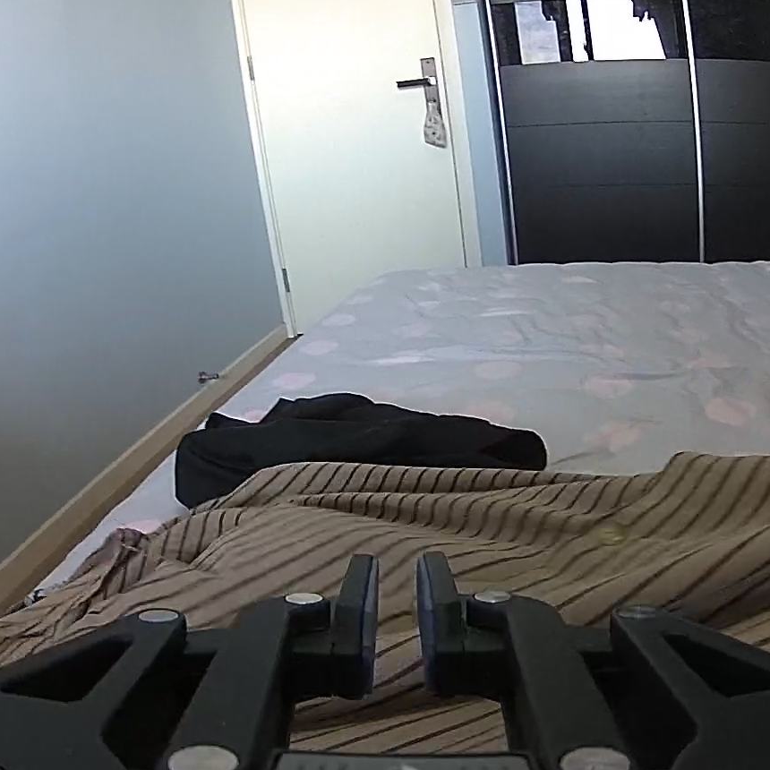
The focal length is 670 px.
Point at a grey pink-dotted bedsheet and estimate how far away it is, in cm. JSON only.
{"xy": [712, 320], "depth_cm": 110.6}
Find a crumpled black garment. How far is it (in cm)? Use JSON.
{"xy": [345, 439], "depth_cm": 66.9}
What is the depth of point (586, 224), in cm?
229.1
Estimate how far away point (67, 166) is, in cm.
147.1
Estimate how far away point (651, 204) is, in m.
2.196
